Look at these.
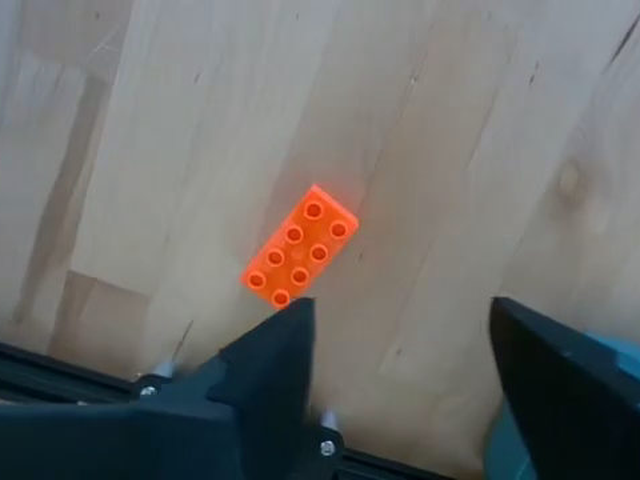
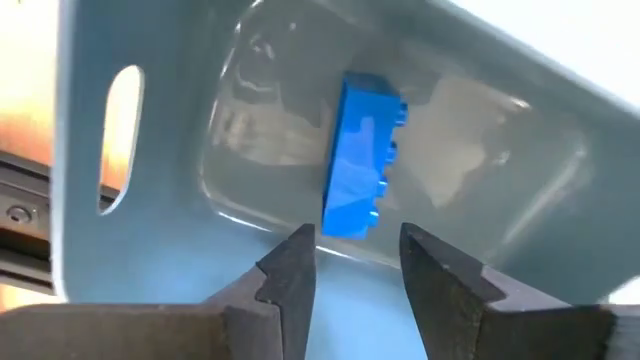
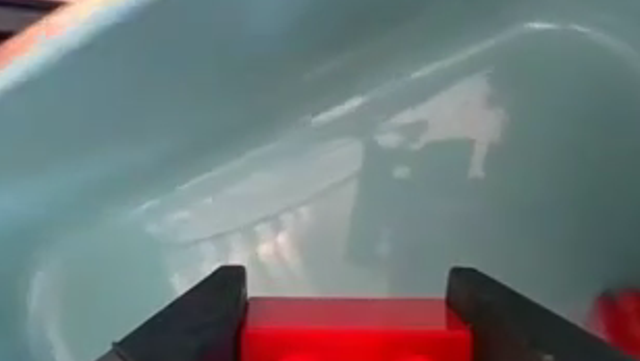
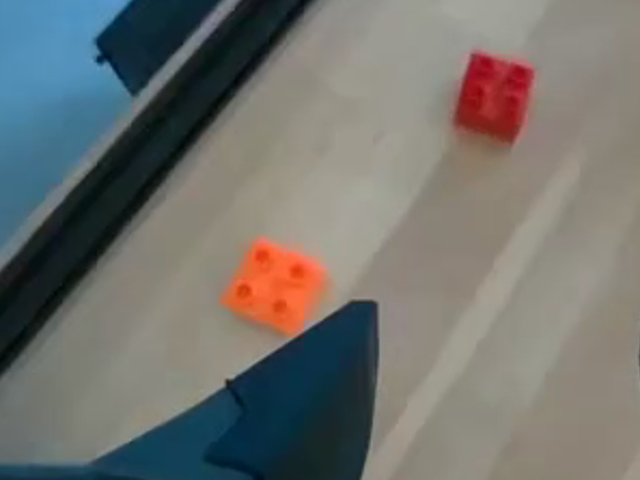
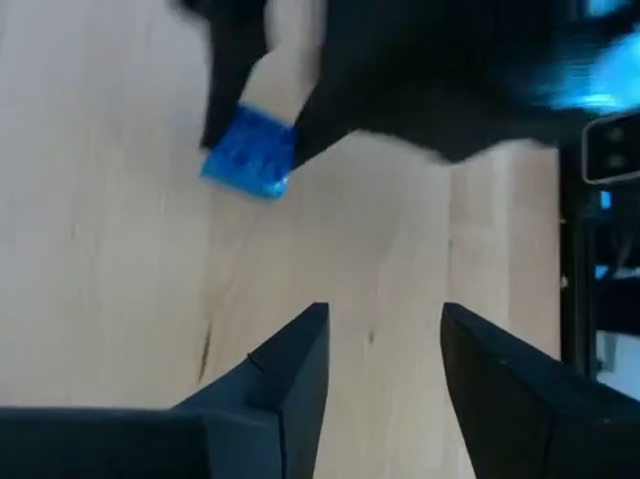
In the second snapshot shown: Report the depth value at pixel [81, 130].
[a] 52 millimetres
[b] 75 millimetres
b
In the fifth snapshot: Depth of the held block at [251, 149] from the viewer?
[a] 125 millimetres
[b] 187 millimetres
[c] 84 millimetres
b
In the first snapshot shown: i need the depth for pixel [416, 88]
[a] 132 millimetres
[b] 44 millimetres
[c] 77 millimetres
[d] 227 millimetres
d
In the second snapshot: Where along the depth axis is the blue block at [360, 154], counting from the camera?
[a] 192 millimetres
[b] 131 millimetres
b
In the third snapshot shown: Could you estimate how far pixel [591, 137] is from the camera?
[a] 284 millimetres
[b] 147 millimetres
b
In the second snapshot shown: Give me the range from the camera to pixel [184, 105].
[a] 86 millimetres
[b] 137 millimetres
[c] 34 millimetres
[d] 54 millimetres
b
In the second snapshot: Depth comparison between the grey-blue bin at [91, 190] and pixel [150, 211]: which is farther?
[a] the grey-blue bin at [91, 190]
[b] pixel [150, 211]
b
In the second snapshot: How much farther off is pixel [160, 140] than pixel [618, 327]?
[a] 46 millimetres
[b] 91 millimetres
b
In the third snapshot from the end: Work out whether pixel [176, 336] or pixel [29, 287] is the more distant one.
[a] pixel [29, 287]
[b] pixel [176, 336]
a
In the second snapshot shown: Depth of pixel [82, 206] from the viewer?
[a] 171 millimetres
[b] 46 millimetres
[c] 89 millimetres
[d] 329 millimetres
c
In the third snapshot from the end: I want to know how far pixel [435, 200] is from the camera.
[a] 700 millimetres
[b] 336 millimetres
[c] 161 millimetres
c
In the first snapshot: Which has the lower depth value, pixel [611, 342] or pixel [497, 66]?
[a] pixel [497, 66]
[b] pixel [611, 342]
a
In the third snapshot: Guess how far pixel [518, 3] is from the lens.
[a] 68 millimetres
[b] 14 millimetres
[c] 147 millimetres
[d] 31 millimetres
c
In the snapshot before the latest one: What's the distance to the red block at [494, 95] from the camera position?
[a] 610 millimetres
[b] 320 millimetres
b
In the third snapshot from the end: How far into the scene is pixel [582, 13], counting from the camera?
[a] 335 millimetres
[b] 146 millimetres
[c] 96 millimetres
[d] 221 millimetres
b
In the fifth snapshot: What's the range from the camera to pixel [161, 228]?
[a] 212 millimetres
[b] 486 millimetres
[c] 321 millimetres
a
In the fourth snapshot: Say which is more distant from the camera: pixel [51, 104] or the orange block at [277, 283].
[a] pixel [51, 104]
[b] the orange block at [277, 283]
a
